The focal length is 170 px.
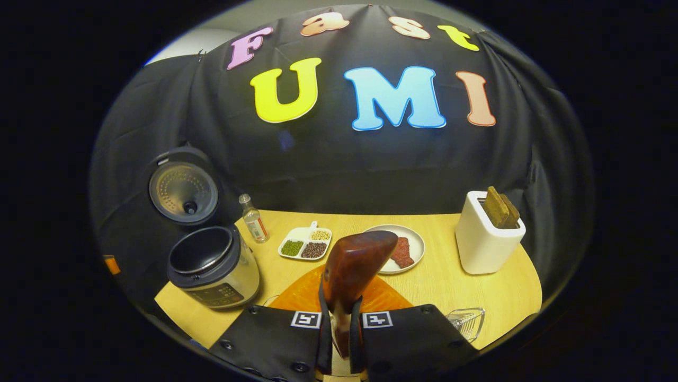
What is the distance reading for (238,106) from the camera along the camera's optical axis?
1.825 feet

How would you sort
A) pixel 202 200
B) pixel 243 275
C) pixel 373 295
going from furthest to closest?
pixel 202 200, pixel 243 275, pixel 373 295

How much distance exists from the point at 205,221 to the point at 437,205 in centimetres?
83.8

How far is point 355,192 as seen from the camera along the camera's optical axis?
67.6cm

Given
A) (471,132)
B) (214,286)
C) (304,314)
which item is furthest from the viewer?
(471,132)

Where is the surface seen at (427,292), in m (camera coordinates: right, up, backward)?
(0.195, -0.247, -0.284)

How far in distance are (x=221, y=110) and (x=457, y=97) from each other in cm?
104.2

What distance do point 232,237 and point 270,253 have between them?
189 mm

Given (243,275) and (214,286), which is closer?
(214,286)

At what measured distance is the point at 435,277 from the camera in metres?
0.32

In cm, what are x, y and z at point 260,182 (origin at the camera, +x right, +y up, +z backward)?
(-35.7, 6.7, -70.7)

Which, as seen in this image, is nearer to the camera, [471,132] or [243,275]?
[243,275]

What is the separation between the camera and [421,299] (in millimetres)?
271

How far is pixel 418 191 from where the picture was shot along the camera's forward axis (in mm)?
633

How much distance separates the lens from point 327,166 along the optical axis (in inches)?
25.39

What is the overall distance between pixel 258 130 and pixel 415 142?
624 mm

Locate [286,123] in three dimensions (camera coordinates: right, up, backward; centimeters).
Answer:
(-21.0, 31.7, -58.4)

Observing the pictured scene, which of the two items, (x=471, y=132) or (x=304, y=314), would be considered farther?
(x=471, y=132)

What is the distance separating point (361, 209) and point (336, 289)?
0.64 meters

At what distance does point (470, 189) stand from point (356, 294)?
0.77 meters

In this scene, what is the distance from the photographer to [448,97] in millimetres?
453

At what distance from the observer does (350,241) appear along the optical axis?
3.05 inches

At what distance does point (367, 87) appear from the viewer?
0.49 metres
